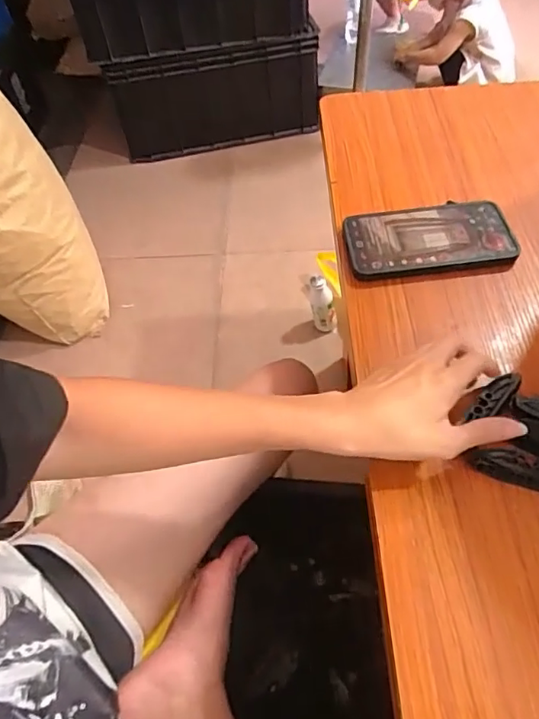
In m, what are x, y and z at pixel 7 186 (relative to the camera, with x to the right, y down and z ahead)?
(-0.501, -0.336, 1.025)

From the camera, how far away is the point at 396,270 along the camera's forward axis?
49.1 centimetres

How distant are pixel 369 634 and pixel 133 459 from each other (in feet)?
1.563

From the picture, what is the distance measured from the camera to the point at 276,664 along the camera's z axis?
0.700 m

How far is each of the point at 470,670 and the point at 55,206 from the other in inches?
43.66

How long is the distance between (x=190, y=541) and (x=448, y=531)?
0.300 m

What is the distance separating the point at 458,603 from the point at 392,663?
54 mm

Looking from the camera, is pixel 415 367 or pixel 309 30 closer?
pixel 415 367

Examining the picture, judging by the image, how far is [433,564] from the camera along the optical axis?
1.201ft

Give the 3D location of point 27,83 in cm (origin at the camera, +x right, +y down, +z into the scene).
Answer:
(-82.0, -93.8, 176.0)

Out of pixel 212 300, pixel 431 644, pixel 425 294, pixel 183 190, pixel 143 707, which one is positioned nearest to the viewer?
pixel 431 644

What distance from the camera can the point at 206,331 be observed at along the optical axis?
1.272 metres

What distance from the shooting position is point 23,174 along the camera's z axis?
104.7 centimetres

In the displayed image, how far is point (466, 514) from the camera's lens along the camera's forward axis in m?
0.378

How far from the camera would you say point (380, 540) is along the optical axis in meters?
0.375

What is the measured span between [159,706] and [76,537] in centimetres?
17.3

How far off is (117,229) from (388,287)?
3.843 feet

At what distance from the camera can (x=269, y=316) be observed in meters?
1.255

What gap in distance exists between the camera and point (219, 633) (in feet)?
1.943

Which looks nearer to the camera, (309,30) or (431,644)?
(431,644)

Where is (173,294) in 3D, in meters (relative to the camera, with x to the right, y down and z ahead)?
(-0.244, -0.172, 1.375)

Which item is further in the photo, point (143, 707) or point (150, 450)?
point (143, 707)

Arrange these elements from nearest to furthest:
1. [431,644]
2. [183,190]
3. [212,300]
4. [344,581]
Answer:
1. [431,644]
2. [344,581]
3. [212,300]
4. [183,190]
